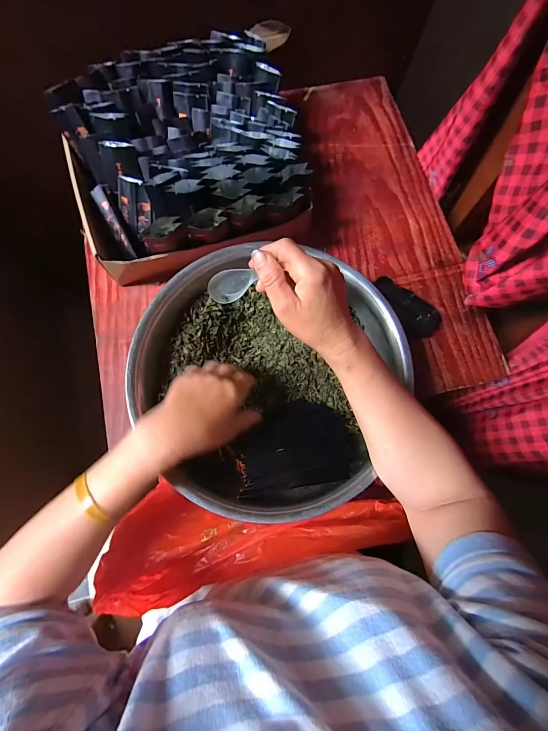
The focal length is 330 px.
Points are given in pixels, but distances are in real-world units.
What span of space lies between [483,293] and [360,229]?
225 millimetres

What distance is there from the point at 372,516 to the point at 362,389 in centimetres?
20.4

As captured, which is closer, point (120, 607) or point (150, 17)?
point (120, 607)

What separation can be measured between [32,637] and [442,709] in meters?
0.280

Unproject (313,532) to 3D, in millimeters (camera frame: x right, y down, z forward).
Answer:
(48, 202, 394)

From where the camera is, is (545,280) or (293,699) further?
(545,280)

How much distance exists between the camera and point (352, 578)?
283 mm

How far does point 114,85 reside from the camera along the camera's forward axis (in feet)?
1.556

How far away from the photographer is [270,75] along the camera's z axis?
1.594 feet

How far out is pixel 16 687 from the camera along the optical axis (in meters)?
0.215

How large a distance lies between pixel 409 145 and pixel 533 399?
1.607 feet

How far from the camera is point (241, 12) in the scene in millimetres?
580

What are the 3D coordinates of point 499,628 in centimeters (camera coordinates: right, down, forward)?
(14.9, 17.4, 21.5)

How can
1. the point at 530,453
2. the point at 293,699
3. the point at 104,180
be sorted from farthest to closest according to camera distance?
1. the point at 104,180
2. the point at 530,453
3. the point at 293,699

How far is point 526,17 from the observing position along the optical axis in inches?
13.48

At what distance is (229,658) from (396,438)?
0.740 feet

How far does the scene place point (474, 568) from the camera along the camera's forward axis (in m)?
0.258

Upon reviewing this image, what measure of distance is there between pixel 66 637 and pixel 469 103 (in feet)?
2.398

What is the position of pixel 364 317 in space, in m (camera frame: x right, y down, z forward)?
(0.123, -0.065, 0.442)

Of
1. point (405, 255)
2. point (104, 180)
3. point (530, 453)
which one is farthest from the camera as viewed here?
point (405, 255)

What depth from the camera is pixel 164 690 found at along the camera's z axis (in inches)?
8.87

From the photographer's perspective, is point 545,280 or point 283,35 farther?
point 283,35

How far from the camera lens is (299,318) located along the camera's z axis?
0.994 feet
